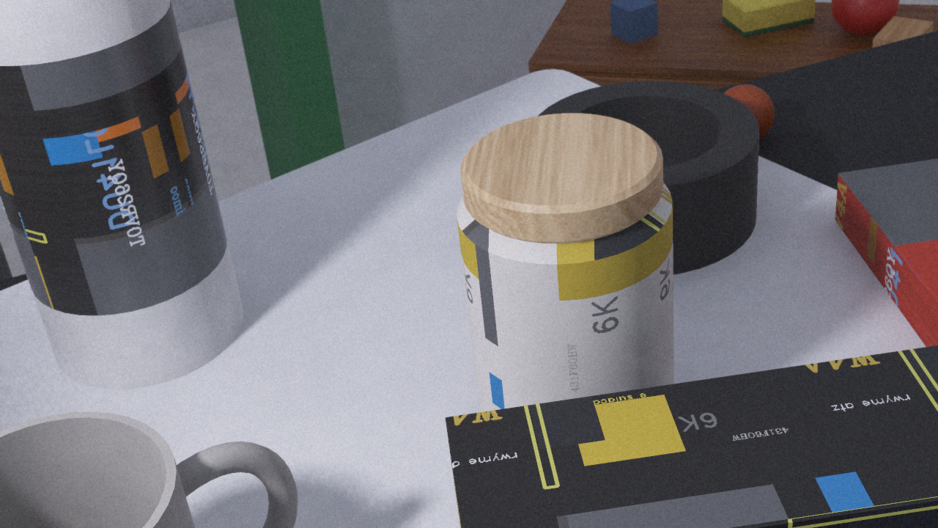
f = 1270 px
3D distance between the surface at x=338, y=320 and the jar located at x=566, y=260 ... 18.7 centimetres
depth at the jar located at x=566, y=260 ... 42.9 centimetres
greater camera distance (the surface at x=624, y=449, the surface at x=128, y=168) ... The surface at x=128, y=168
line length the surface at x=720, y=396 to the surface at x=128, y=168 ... 25.2 centimetres
